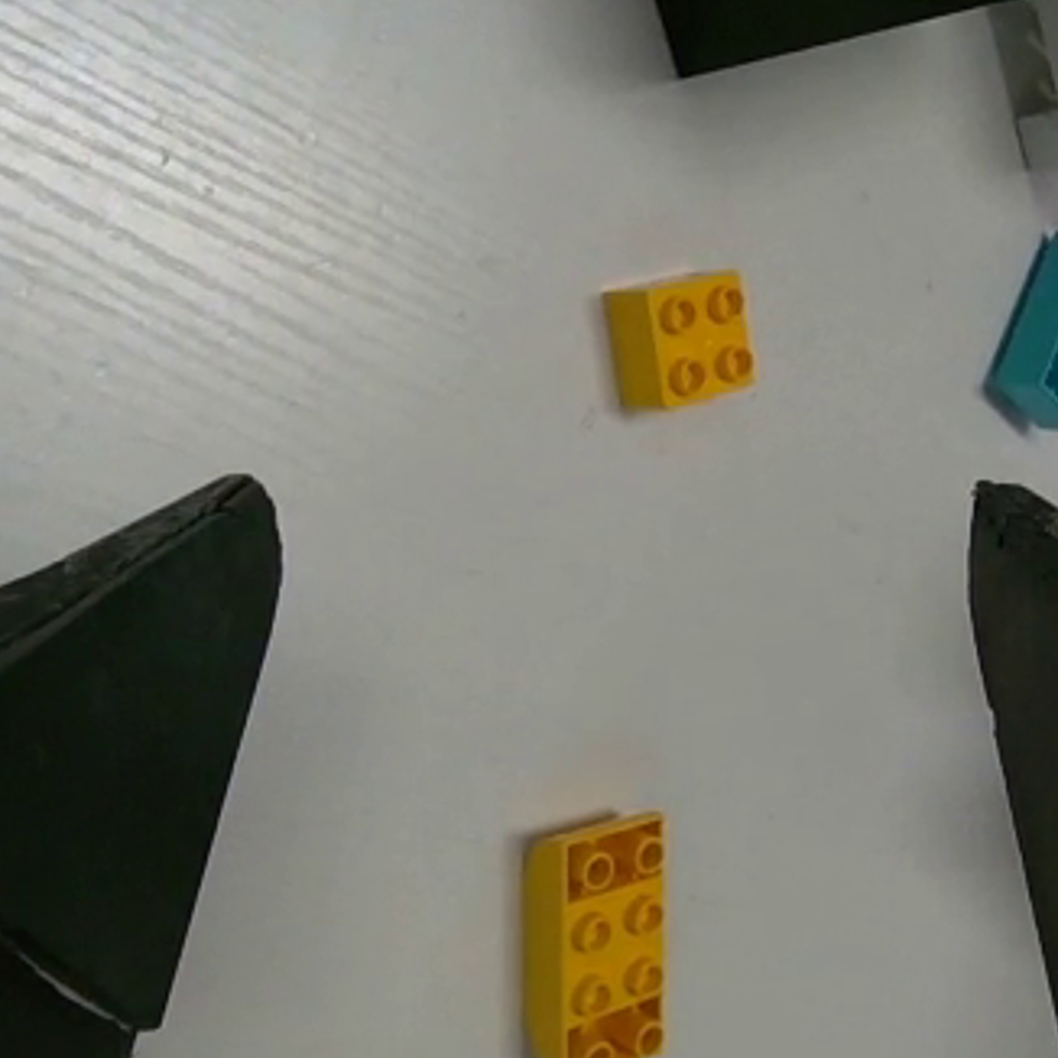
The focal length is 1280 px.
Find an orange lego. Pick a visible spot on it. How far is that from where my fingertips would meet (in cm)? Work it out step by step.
Where the fingertips would meet: at (618, 509), depth ≈ 14.9 cm
Orange lego: at (595, 949), depth ≈ 31.4 cm
Forward = object depth - fingertip depth = 31.4 - 14.9 = 16.5 cm
Right of the fingertips ≈ -1.2 cm
Down from the fingertips ≈ 12.8 cm
Total distance = sqrt(forward^2 + right^2 + down^2) = sqrt(16.5^2 + (-1.2)^2 + 12.8^2) = 20.9 cm
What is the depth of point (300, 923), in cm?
28.9
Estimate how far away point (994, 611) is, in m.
0.14
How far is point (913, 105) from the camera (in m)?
0.41
